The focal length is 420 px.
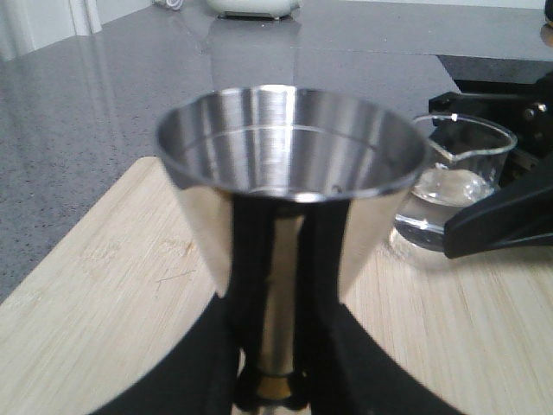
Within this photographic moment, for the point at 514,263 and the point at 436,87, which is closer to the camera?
the point at 514,263

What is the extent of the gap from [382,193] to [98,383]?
0.514 feet

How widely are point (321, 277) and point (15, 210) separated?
295 millimetres

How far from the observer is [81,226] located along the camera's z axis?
255 mm

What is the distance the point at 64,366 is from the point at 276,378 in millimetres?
122

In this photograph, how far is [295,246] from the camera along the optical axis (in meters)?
0.06

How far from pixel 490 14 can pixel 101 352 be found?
1.15 m

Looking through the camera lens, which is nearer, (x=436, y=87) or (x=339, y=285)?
(x=339, y=285)

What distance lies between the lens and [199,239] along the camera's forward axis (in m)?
0.08

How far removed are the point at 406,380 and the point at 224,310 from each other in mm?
38

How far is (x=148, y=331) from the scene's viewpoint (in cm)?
19.1

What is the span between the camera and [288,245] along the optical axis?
0.06 metres

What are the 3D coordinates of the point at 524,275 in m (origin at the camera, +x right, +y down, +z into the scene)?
(0.129, 0.044, 0.224)

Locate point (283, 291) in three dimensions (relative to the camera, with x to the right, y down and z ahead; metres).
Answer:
(0.001, 0.017, 0.073)

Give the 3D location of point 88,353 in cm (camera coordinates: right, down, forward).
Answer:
(-7.9, 6.9, 18.1)

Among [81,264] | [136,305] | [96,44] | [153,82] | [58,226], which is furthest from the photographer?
[96,44]

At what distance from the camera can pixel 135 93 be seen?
1.666ft

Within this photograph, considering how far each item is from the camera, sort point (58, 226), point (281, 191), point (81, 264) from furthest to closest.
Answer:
point (58, 226)
point (81, 264)
point (281, 191)

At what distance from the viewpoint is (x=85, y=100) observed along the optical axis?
484mm

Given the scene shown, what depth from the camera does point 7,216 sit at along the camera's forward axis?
0.29m

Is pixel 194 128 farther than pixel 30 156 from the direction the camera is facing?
No

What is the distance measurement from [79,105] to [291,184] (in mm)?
438

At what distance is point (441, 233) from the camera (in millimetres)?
224
